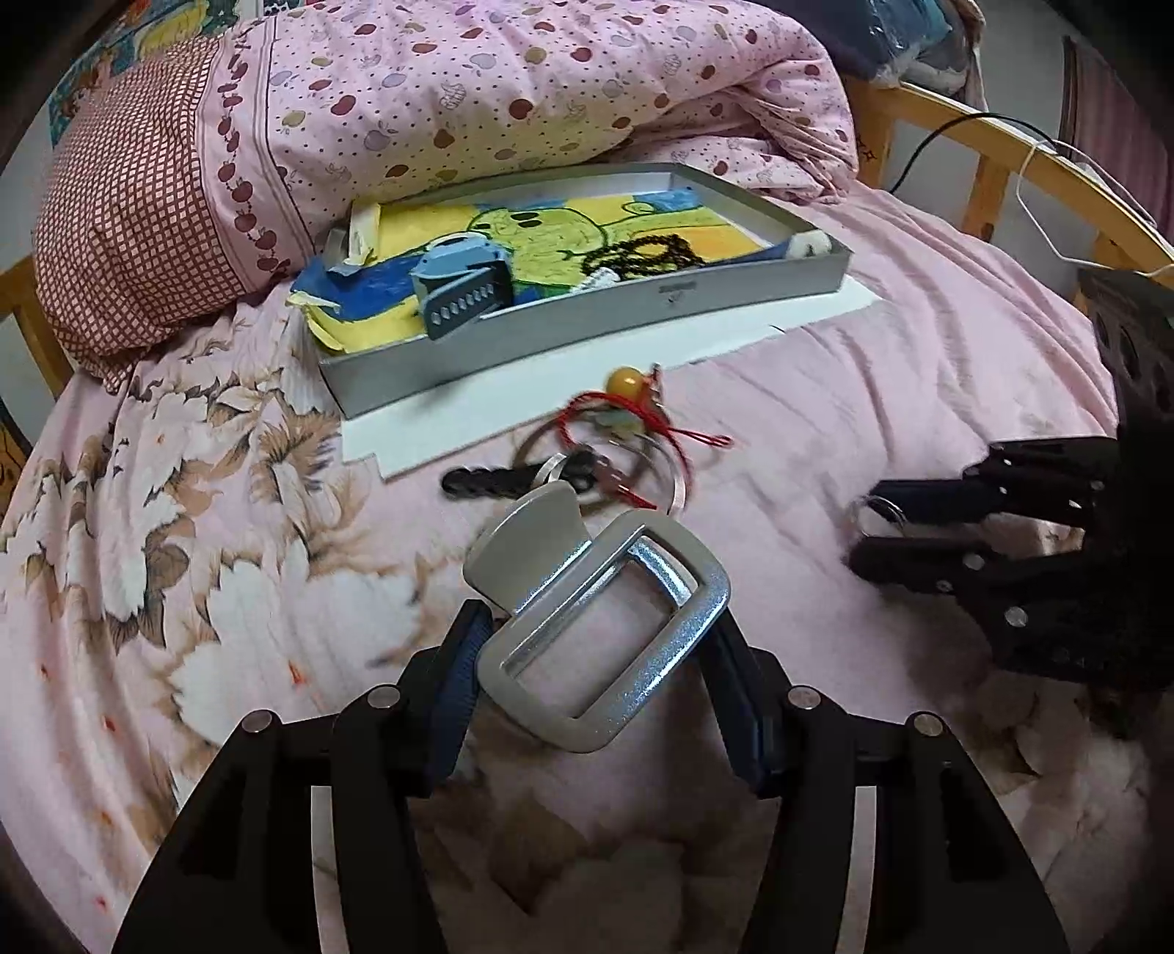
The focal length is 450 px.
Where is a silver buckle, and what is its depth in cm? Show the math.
Position in the image: (540, 564)
Edges: (490, 529), (664, 680)
Size in the image = √((664 - 490)² + (680 - 529)²) = 230 px
Physical size ≈ 5.1 cm
Depth = focal length × physical size / size in the image = 450 × 5.1 / 230 = 10.0 cm
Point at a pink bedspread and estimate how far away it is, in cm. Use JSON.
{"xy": [279, 594], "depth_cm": 13.4}
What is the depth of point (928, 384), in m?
0.209
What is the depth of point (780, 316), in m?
0.249
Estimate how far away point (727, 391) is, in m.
0.202
